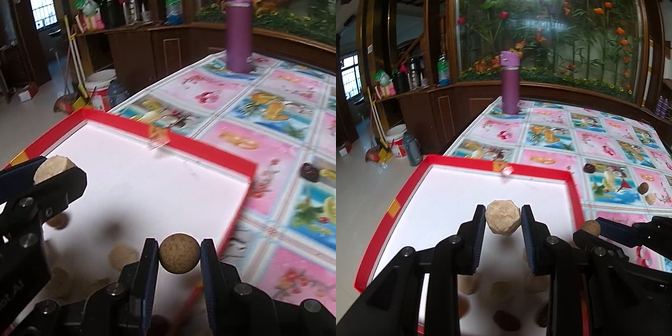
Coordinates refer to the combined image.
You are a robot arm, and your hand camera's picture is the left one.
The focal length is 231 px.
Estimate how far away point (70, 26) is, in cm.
147.4
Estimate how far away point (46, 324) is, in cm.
5.6
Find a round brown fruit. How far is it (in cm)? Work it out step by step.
Pixel: (180, 253)
Opposite edges: (180, 233), (180, 274)
Apparent span = 274 − 233 = 41 px
Real span ≈ 2.1 cm
Depth = focal length × real span / apparent span = 231 × 2.1 / 41 = 11.8 cm
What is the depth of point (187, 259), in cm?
11.0
